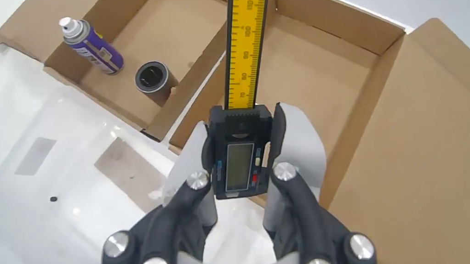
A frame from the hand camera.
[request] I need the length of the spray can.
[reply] 11.3 centimetres.
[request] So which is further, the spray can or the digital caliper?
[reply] The spray can.
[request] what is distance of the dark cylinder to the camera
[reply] 32.6 centimetres.
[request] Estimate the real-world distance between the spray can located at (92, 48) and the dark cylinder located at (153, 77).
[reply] 10.3 centimetres.
